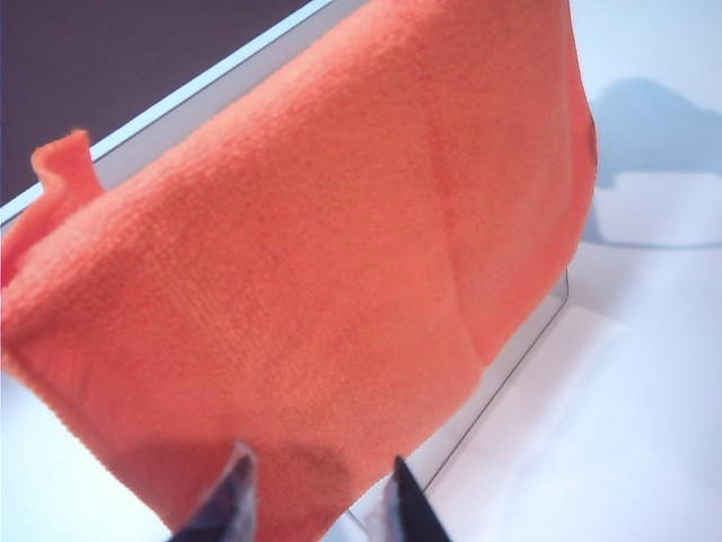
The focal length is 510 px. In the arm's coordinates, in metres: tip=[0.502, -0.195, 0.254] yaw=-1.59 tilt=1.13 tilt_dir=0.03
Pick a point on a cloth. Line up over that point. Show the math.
Cloth: at (317, 250)
Where the gripper would land: below the picture
Offset right in the picture ≈ -0.008 m
Offset up in the picture ≈ 0.067 m
Picture right, in the arm's axes = (cos(yaw), sin(yaw)) = (cos(-1.59), sin(-1.59)) = (-0.019, -1.000)
Picture up, in the arm's axes = (-sin(yaw), cos(yaw)) = (1.000, -0.019)
Move = offset right * picture right + offset up * picture up = -0.008 * (-0.019, -1.000) + 0.067 * (1.000, -0.019) = (0.067, 0.007) m
Goal = tip + move = (0.502, -0.195) + (0.067, 0.007) = (0.569, -0.188) m
Length of the move = sqrt(0.067^2 + 0.007^2) = 0.067 m
Lined up already (within 0.02 m)? 0.067 >= 0.02, so no
